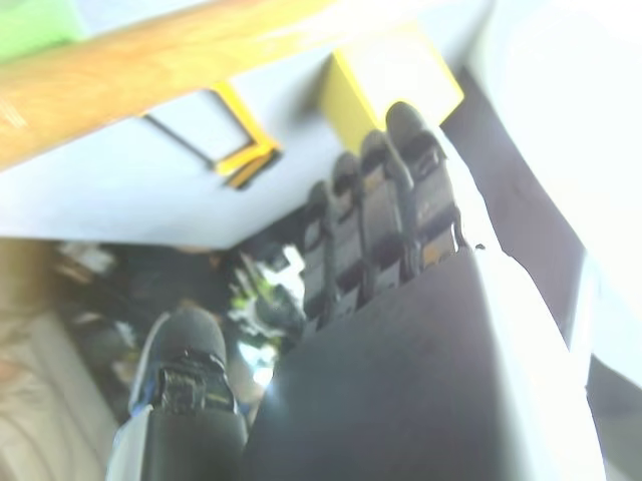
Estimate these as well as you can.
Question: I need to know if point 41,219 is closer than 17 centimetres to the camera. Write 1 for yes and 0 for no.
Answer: 0

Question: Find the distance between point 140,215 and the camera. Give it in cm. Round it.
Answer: Approximately 46 centimetres

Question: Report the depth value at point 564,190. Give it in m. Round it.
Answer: Approximately 0.58 metres

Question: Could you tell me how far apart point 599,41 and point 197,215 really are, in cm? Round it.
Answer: Approximately 65 centimetres

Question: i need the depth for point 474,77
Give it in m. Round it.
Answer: Approximately 0.61 metres

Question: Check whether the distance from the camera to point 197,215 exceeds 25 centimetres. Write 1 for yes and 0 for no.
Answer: 1

